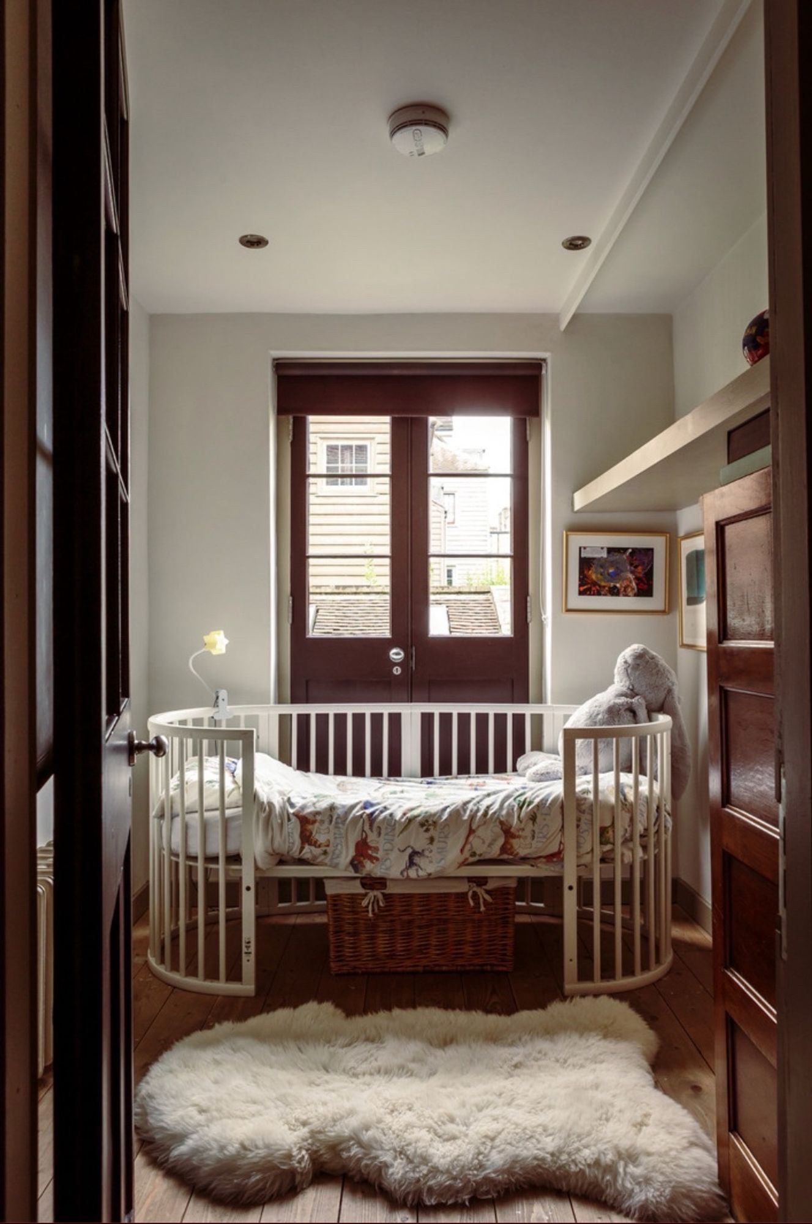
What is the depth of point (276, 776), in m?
3.09
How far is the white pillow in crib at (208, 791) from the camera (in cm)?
277.0
